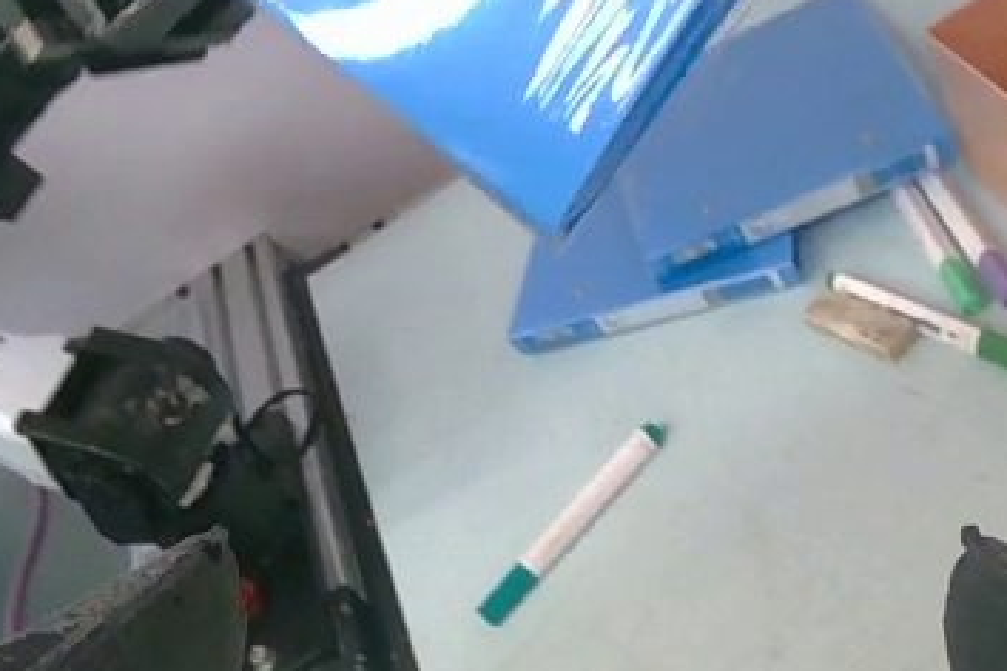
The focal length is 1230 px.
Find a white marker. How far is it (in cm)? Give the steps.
Location: (632, 459)
Edges: (486, 618), (660, 426)
Size in the image = sqrt((660 - 486)**2 + (618 - 426)**2) = 259 px
Actual size ~ 12.3 cm
Distance = focal length * actual size / size in the image = 1230 * 12.3 / 259 = 58.4 cm
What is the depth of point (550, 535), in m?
0.581
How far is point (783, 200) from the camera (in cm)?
61.5
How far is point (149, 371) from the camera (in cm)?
58.6
